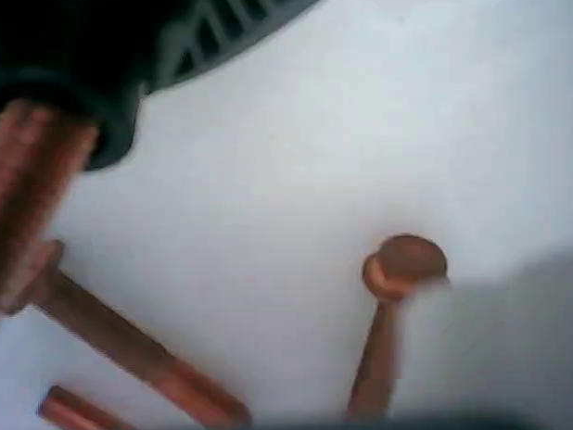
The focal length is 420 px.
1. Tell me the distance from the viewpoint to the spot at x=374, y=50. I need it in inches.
Close to 3.6 in.
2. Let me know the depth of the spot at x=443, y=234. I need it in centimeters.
Maybe 11.1 cm.
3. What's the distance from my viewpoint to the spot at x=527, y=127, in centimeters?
Its depth is about 9.9 cm.
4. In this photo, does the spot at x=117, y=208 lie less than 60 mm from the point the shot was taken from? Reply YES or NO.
NO
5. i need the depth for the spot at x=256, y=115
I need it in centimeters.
I'd estimate 9.9 cm.
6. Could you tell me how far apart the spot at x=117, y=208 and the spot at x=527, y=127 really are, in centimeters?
The distance is about 10.1 cm.
